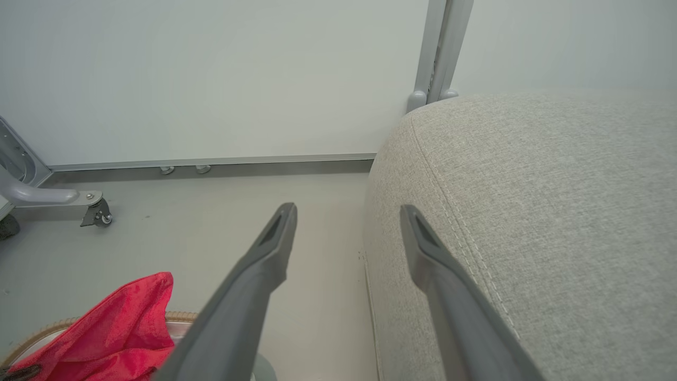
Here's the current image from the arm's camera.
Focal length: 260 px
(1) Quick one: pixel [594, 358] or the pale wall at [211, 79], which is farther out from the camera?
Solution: the pale wall at [211, 79]
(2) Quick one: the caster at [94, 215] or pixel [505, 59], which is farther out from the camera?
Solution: the caster at [94, 215]
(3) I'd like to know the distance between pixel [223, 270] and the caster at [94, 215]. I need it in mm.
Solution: 357 mm
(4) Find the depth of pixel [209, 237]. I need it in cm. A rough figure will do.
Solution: 60 cm
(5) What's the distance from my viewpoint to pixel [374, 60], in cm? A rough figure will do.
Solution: 51 cm
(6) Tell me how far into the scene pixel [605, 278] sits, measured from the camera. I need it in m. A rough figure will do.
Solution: 0.12 m
